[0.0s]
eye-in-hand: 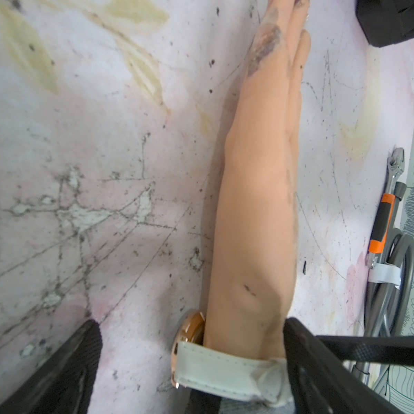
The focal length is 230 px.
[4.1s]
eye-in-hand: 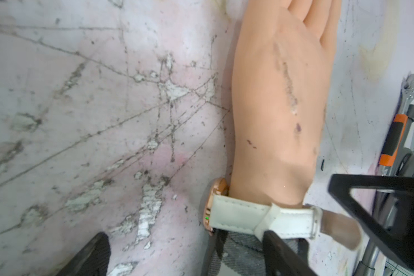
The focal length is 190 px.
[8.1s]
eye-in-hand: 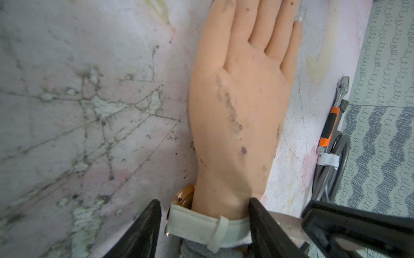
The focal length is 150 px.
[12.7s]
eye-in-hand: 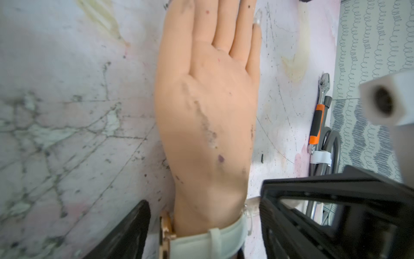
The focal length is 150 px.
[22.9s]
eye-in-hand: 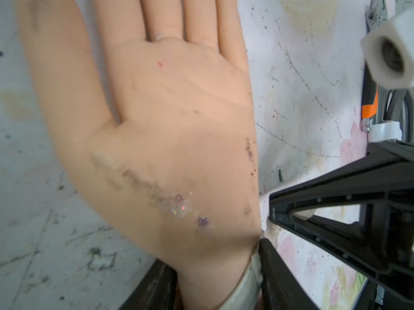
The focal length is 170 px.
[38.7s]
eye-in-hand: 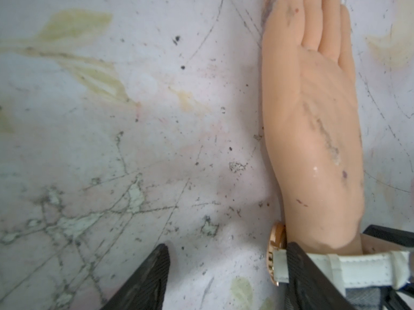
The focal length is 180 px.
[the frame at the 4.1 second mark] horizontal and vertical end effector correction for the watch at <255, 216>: right by 3.9 centimetres / up by 0.1 centimetres
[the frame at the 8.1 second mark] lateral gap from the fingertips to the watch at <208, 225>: right by 0.2 centimetres
